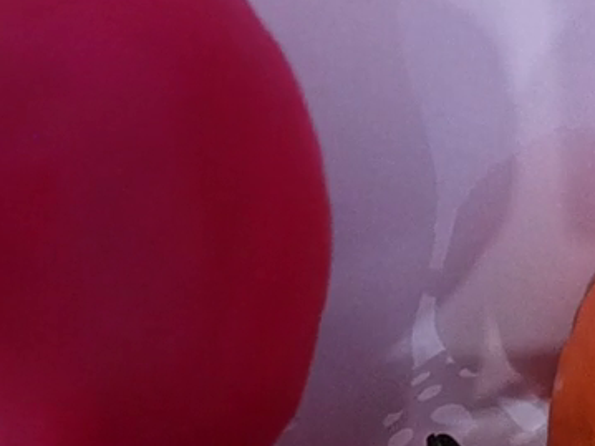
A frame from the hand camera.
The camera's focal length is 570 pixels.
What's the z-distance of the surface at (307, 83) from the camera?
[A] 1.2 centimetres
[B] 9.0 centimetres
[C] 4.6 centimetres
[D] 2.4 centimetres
[B] 9.0 centimetres
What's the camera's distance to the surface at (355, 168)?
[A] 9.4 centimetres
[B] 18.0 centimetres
[A] 9.4 centimetres
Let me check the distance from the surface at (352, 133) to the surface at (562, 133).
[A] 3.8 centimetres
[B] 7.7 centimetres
[A] 3.8 centimetres
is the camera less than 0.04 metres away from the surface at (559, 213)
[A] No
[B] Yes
[A] No
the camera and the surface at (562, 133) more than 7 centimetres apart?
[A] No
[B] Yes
[B] Yes
